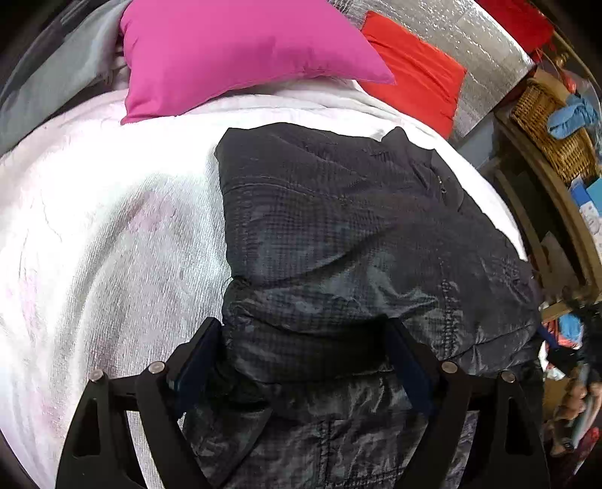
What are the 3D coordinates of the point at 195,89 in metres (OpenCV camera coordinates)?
(-0.117, -0.185, 0.183)

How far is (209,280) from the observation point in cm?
13.7

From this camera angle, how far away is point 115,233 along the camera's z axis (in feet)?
0.401

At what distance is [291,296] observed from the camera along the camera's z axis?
0.103 metres

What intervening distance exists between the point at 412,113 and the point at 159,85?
61.1 centimetres

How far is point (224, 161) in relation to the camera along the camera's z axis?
15.0 cm

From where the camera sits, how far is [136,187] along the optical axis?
14.2 cm

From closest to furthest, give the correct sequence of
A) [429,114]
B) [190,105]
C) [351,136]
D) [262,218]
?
1. [262,218]
2. [190,105]
3. [351,136]
4. [429,114]

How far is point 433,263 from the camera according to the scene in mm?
131

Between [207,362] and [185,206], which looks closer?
[207,362]

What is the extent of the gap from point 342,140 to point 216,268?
19.0 cm

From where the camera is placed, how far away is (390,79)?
0.916ft

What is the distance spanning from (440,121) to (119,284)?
816mm

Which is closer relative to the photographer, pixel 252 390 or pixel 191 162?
pixel 252 390

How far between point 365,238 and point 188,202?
12.6cm

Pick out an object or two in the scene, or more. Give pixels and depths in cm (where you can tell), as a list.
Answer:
- wicker basket (566, 155)
- pink pillow (241, 53)
- red pillow (414, 72)
- white bed cover (105, 241): 11.7 cm
- silver foil panel (470, 38)
- black quilted jacket (339, 241): 11.8 cm

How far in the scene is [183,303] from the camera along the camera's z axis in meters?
0.125

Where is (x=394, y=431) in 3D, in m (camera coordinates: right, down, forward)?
(0.059, 0.110, 0.108)
